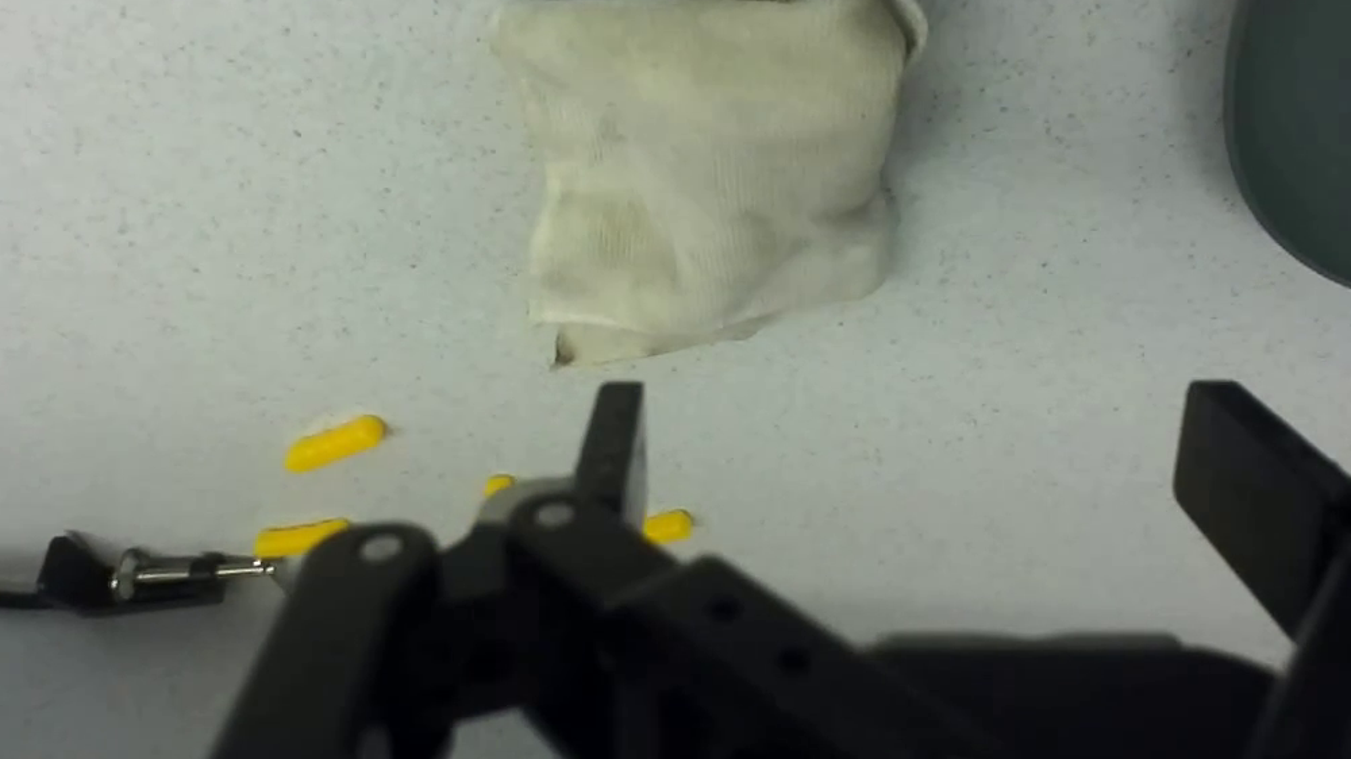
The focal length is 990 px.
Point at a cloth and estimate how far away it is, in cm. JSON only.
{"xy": [708, 97], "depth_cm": 29.3}
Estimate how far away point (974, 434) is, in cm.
45.9
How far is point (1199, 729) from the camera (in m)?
0.085
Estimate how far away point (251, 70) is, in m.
0.323
